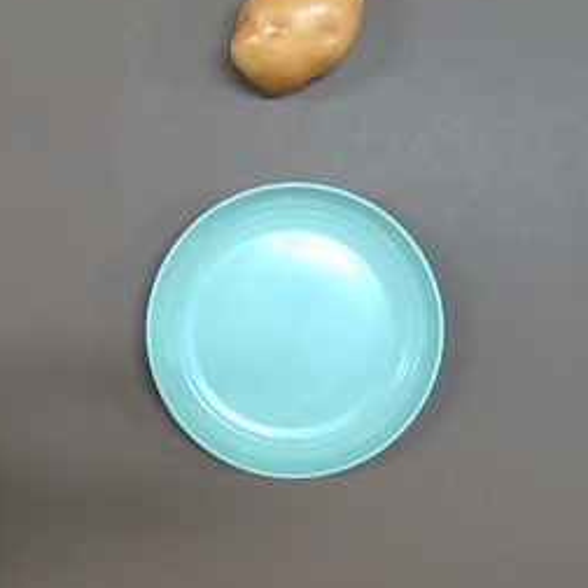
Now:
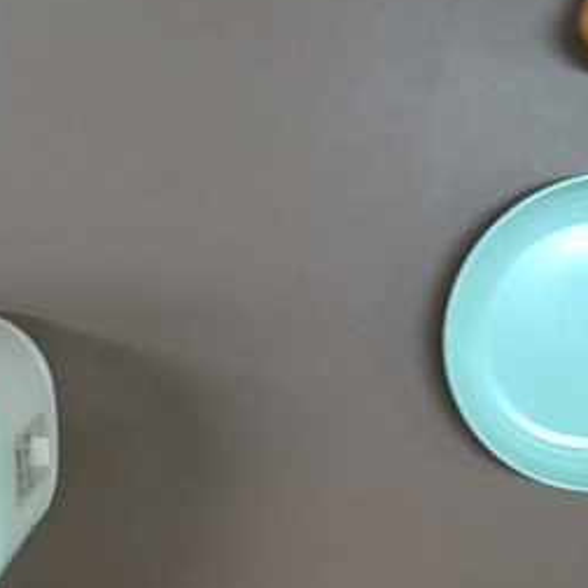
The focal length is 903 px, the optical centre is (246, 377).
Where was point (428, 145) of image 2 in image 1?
[120, 174]
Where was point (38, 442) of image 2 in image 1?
out of view
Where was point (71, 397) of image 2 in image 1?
out of view
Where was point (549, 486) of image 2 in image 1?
[262, 476]
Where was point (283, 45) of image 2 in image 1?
out of view
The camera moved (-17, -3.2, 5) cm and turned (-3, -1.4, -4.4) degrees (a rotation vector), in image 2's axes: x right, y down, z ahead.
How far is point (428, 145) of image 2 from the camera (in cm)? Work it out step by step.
In image 1: (120, 174)
Lens distortion: small
Without the rotation = (120, 174) rotated by (3, 1.4, 4.4) degrees = (159, 116)
Shift in x = 159 − 428 = -269 px
Pixels from centre = 159 − 246 = -87 px
Depth = (focal length × move right − pixels from centre × move ahead) / shift = (903 × (-17) − (-87) × 5) / (-269) = (-15351 − (-435)) / (-269) = -14916 / (-269) = 55.4 cm
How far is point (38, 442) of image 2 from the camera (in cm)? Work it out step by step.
In image 1: out of view, so can't triangulate
Estimated depth ≈ 52.5 cm
